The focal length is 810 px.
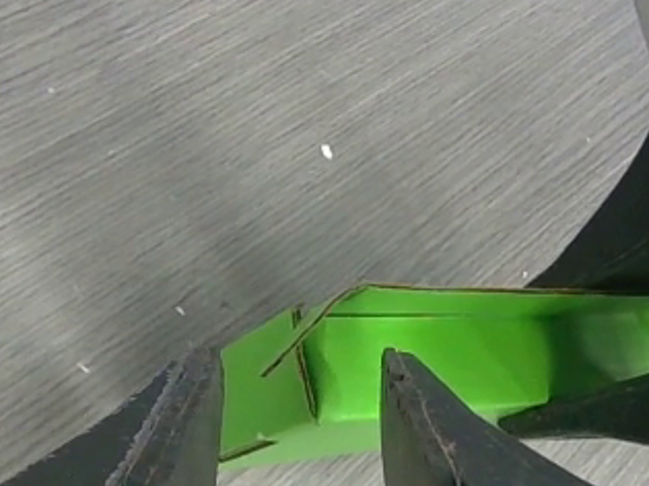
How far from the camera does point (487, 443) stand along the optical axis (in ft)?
0.316

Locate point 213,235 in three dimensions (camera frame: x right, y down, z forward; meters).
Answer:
(-0.036, -0.002, 0.262)

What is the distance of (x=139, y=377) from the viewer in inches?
9.46

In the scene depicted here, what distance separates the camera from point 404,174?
0.999ft

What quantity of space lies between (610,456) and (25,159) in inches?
9.71

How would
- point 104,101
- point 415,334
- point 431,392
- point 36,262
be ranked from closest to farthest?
point 431,392 < point 415,334 < point 36,262 < point 104,101

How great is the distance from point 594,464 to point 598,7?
208 millimetres

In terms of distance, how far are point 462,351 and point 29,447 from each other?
123mm

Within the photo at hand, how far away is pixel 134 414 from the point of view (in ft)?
0.353

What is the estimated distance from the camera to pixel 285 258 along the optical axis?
27.2 cm

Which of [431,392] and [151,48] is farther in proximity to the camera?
[151,48]

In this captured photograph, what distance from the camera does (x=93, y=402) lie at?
0.233 m

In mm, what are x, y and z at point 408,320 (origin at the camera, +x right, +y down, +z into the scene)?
(19, 18, 183)

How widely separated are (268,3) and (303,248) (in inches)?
3.54

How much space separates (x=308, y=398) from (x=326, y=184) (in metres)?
0.132

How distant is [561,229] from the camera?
33.8 centimetres

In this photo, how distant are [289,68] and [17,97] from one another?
0.095m

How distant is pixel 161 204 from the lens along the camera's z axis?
25.6cm

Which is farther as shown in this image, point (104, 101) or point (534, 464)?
point (104, 101)

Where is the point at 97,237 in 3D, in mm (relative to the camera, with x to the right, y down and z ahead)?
(-68, -1, 244)

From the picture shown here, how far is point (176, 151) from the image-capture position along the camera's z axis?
0.262 m

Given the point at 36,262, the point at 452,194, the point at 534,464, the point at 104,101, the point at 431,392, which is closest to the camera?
the point at 534,464

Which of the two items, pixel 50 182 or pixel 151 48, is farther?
pixel 151 48
